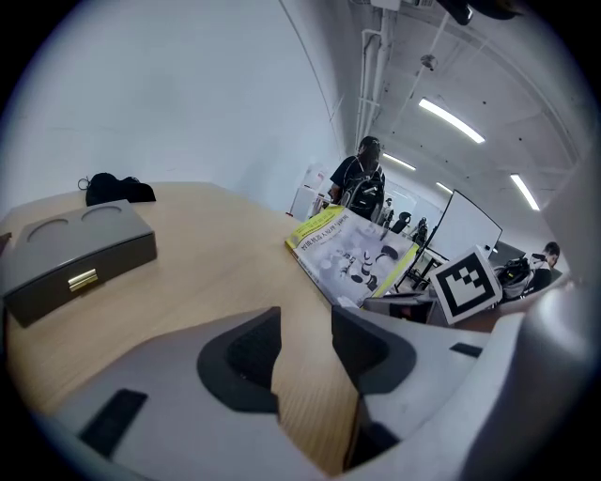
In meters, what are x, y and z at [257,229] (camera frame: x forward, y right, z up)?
(0.410, -0.133, 0.028)

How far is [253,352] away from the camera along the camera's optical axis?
0.061 meters

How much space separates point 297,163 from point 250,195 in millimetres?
908

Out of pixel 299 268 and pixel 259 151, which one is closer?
pixel 299 268

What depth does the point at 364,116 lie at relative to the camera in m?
2.253

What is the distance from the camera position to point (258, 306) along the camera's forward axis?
0.183m

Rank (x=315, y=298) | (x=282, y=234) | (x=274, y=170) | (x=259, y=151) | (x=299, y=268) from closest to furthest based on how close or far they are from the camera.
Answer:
(x=315, y=298) → (x=299, y=268) → (x=282, y=234) → (x=259, y=151) → (x=274, y=170)

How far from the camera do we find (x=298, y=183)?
6.919 feet

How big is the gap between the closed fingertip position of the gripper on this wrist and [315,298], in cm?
14.0

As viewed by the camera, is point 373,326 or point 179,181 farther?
point 179,181

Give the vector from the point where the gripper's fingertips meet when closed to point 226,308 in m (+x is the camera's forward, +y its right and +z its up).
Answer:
(0.051, -0.106, -0.037)

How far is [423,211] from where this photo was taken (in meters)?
4.135

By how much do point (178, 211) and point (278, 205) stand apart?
5.156 feet

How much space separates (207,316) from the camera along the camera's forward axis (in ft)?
0.457

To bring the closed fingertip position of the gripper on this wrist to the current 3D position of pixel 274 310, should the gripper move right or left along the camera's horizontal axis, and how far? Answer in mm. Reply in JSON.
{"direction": "left", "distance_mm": 27}

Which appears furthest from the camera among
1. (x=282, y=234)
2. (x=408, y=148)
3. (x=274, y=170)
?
(x=408, y=148)

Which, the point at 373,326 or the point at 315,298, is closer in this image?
the point at 373,326

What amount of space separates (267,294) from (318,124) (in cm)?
232.7

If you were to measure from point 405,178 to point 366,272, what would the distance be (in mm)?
5587

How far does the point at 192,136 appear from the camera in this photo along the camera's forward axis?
51.7 centimetres

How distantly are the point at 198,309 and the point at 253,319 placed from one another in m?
0.125

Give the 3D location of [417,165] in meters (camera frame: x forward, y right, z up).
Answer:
(3.777, 3.962, 2.534)

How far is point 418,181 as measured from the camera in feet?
13.015

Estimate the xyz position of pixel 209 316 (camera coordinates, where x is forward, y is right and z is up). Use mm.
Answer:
(141, -112, -93)

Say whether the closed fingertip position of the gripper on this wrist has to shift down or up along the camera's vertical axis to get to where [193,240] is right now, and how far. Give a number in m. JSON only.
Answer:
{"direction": "up", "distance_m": 0.049}

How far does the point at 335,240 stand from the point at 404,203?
5.425 m

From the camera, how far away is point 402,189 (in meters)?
4.201
